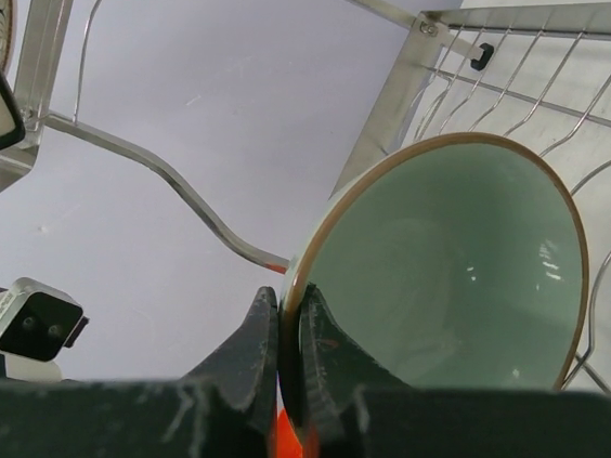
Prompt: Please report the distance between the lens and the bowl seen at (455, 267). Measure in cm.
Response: About 18.0 centimetres from the camera.

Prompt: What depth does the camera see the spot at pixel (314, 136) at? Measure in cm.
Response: Somewhere near 56.4 centimetres.

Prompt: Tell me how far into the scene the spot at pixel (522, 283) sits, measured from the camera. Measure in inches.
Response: It's 7.1 inches away.

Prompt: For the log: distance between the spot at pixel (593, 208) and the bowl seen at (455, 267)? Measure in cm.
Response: I'd say 11.7 centimetres.

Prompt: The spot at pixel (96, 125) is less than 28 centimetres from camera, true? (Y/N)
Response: N

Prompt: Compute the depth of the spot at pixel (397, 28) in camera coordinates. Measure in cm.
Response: 54.3 centimetres or so.

